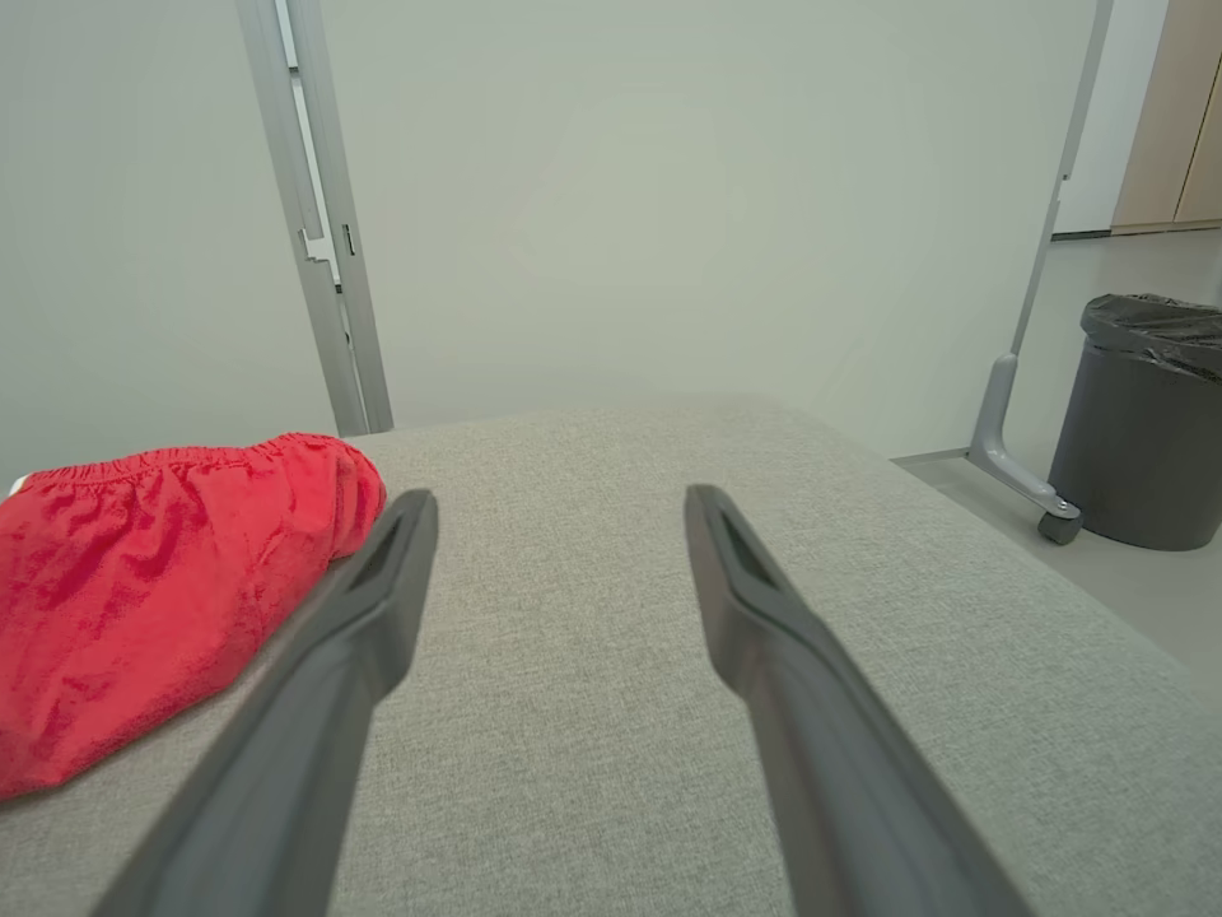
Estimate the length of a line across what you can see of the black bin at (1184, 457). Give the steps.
Real size: about 35.5 cm
Opposite edges: (1166, 551), (1215, 307)
Size in pixels = sqrt((1215 - 1166)^2 + (551 - 307)^2) = 249 px
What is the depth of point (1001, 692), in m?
0.260
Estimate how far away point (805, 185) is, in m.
0.811
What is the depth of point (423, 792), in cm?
23.2
